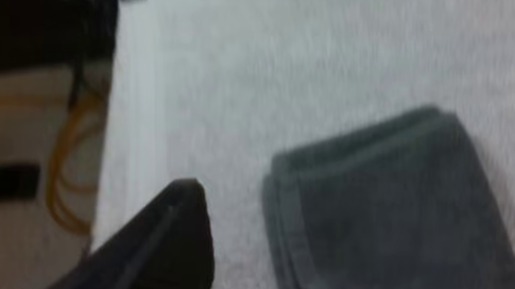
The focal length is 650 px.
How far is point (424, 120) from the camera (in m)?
0.47
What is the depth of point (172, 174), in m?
0.51
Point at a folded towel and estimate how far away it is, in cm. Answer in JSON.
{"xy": [390, 214], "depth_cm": 43.9}
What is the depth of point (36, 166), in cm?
130.0
